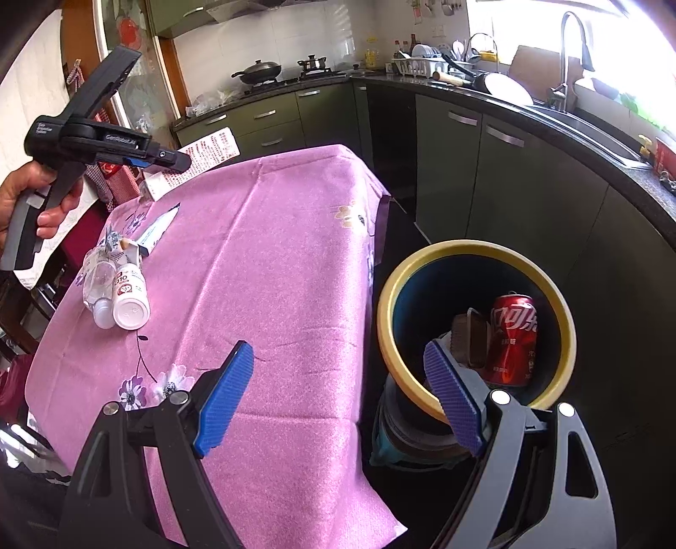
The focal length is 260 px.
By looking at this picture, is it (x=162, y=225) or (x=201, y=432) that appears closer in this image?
(x=201, y=432)

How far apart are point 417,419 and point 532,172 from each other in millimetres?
583

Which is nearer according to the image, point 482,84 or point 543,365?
point 543,365

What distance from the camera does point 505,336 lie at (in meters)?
0.249

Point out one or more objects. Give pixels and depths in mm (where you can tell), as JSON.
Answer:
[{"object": "red soda can", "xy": [513, 338], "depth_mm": 239}, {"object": "blue-capped tube", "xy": [159, 227], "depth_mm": 351}, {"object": "white yogurt bottle", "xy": [129, 295], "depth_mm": 206}, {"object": "carton", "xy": [203, 162], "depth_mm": 241}, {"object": "yellow-rimmed trash bin", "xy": [478, 253], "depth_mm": 303}, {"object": "clear bottle", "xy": [96, 282]}]

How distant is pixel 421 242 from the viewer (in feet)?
4.016

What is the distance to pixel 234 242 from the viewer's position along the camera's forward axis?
0.996 feet

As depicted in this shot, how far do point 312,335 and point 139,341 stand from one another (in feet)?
0.646

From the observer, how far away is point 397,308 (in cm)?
28.9

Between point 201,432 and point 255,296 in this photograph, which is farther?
point 255,296

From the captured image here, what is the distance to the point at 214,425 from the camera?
0.069m

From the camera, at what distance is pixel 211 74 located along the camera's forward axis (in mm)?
1479

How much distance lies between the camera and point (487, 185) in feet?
2.065

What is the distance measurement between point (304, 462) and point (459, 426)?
0.359 ft

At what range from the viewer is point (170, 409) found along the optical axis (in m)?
0.063

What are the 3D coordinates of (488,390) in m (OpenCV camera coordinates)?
(0.053, 0.039, 0.073)

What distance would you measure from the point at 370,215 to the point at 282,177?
157mm

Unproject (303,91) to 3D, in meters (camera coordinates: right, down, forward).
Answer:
(-0.211, -1.259, 1.417)
